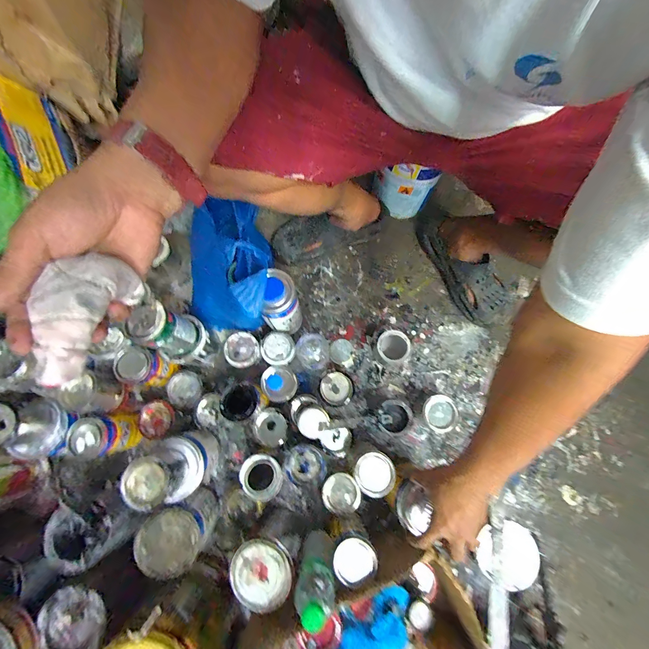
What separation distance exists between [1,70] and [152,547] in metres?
0.825

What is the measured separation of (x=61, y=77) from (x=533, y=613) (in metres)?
1.341

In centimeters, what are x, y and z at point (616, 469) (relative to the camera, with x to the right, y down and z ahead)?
(64.2, 31.8, 64.6)

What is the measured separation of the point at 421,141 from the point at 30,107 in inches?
26.68

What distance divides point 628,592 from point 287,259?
3.187 ft

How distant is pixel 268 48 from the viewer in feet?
1.052

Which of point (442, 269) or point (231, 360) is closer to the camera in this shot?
point (231, 360)

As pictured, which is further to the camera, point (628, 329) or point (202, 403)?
point (202, 403)

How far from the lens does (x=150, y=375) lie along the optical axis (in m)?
0.570

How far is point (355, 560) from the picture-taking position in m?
0.487

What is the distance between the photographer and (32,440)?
499mm

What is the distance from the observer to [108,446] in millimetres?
531

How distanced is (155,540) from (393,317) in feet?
2.081

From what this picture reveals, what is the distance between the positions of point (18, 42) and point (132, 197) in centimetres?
56.4

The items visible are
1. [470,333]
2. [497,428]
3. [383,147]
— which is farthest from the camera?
[470,333]

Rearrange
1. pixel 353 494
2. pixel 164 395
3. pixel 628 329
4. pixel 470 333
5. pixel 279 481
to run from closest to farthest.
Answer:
pixel 628 329, pixel 279 481, pixel 353 494, pixel 164 395, pixel 470 333

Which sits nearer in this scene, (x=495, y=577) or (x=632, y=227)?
(x=632, y=227)

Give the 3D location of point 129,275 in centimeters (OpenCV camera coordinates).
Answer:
(-15.9, -4.0, 24.0)

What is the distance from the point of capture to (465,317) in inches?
28.70

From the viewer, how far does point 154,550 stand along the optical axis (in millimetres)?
484

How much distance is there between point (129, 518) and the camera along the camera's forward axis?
51.7 cm

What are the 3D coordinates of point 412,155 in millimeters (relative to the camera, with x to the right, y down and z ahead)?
(139, -269, 466)

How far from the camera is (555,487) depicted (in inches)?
25.38
